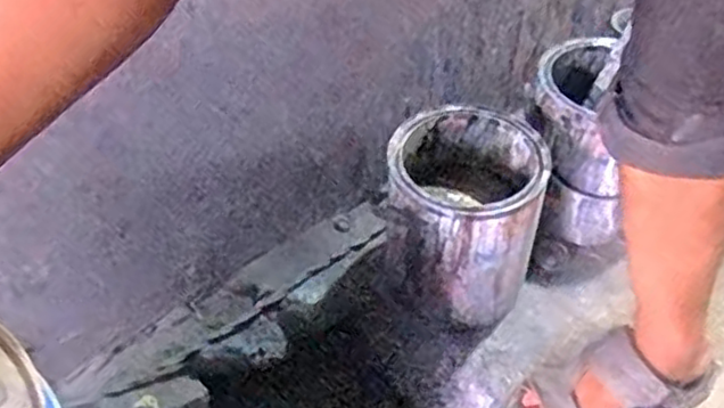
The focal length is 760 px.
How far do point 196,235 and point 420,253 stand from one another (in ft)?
0.822

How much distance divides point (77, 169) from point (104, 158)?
25 mm

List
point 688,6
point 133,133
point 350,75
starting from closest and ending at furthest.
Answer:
1. point 688,6
2. point 133,133
3. point 350,75

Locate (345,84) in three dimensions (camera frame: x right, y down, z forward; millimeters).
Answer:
(-19, -135, 861)

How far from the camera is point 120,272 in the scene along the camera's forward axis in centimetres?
79.6

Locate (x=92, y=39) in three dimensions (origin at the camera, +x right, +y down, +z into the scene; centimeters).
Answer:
(-11.9, -7.3, 33.5)

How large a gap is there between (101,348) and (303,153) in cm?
31.4

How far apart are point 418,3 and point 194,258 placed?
386mm

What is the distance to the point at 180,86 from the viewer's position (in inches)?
26.65

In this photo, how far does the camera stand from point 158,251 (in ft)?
2.685

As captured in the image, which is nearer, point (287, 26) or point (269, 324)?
point (287, 26)

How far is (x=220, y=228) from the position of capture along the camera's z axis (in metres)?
0.865

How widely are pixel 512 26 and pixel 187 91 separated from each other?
0.505 metres

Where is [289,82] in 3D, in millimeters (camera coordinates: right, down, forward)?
(-76, -127, 791)

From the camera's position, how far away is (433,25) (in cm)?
90.3

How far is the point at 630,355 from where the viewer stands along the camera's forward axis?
756 millimetres

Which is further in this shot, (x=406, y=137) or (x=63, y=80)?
(x=406, y=137)

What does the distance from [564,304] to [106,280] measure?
1.740 ft

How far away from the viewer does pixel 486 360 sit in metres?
0.858

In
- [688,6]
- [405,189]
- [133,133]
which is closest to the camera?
[688,6]

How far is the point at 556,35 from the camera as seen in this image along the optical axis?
1112mm

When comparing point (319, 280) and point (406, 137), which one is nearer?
point (406, 137)

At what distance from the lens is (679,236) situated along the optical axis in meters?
0.645
